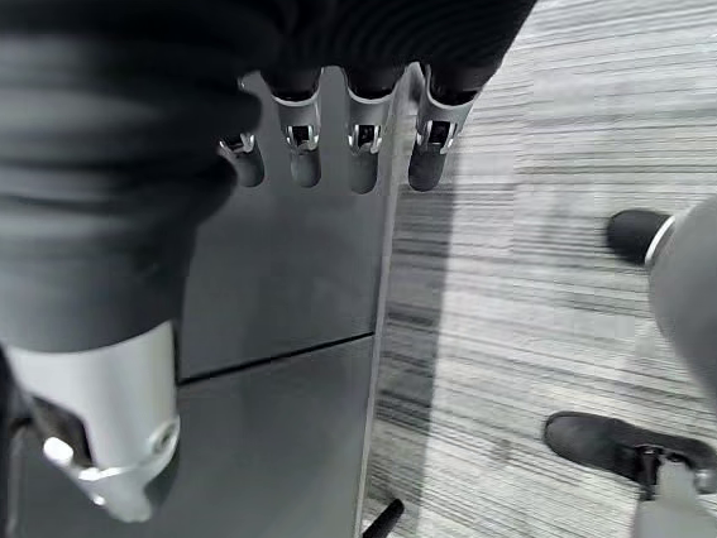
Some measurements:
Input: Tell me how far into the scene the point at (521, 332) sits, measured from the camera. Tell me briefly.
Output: In this image, the depth of the point at (521, 332) is roughly 58 cm.
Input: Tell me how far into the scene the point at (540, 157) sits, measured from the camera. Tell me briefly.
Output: In this image, the depth of the point at (540, 157) is roughly 58 cm.
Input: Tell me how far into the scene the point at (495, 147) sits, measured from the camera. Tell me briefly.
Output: In this image, the depth of the point at (495, 147) is roughly 62 cm.
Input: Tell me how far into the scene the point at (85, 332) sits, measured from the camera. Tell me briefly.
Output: In this image, the depth of the point at (85, 332) is roughly 6 cm.
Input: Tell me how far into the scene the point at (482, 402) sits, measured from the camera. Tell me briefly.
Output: In this image, the depth of the point at (482, 402) is roughly 61 cm.
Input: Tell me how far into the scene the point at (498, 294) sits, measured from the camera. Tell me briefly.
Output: In this image, the depth of the point at (498, 294) is roughly 60 cm.
